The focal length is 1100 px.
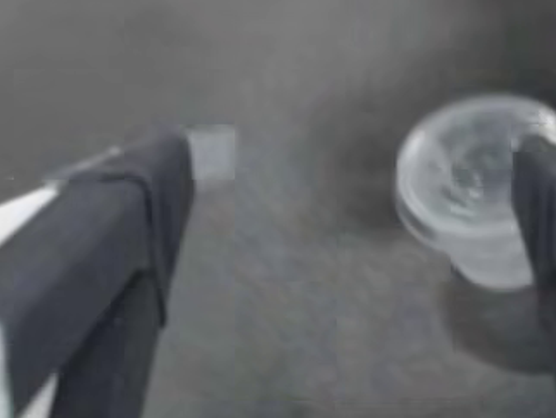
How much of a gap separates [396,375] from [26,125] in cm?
17.4

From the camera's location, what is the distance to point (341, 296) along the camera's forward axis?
291 mm

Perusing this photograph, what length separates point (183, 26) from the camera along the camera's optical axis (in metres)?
0.397

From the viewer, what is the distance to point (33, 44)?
0.415 meters

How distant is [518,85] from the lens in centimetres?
32.8

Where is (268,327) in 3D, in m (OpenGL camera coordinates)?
(-0.002, -0.031, -0.291)

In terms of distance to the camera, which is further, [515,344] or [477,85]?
[477,85]

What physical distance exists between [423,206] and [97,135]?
0.146m

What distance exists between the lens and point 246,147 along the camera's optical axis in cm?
34.3

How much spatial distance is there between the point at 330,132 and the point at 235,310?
0.229ft

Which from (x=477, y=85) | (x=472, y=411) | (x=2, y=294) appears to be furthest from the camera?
(x=477, y=85)

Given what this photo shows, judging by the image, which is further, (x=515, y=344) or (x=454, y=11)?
(x=454, y=11)

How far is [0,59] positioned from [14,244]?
1.118ft

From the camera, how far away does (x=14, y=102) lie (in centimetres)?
39.1

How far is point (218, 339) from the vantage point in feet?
0.960

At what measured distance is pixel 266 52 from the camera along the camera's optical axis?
0.373 meters

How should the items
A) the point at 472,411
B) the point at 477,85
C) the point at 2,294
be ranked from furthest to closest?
the point at 477,85, the point at 472,411, the point at 2,294

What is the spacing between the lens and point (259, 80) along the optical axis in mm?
364

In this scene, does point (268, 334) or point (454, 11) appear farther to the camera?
point (454, 11)

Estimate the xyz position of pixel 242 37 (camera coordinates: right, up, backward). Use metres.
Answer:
(-0.012, 0.060, -0.383)

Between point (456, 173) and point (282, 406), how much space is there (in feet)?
0.234

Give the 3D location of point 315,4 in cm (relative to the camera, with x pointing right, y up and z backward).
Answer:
(1.3, 7.2, -38.5)

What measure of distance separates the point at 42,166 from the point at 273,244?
94 millimetres
